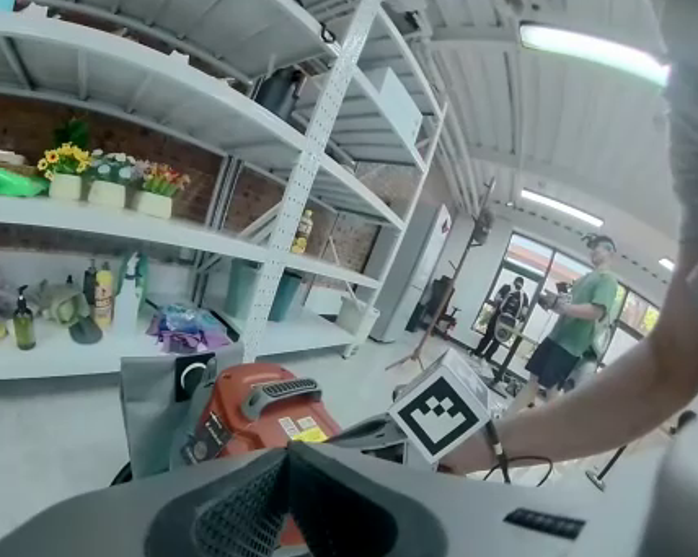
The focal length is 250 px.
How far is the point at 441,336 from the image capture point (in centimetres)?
516.1

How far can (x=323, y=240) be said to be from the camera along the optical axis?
2.119 metres

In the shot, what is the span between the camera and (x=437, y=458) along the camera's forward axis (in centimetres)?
18.4

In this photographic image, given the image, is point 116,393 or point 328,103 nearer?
point 116,393

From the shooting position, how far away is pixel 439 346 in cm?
403.2

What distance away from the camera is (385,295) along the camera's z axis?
259.1 centimetres

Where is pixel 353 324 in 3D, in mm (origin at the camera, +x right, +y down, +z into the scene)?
(36, 337, 1813)

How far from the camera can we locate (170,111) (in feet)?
2.312

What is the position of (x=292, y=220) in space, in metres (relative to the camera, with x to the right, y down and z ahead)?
(-0.205, -0.224, 0.931)

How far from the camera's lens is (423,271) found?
2.655 meters

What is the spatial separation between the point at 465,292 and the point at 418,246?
326.9cm

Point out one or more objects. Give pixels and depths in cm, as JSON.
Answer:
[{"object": "vacuum", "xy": [268, 403], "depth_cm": 28.4}]

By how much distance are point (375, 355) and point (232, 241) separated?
1.757 meters

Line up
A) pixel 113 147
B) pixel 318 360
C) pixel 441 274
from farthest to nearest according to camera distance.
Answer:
pixel 441 274 → pixel 318 360 → pixel 113 147

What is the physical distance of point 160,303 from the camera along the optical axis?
961 mm

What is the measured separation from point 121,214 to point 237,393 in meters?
0.629

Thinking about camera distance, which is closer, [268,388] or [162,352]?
[268,388]

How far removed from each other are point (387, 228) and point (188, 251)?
2.002 m
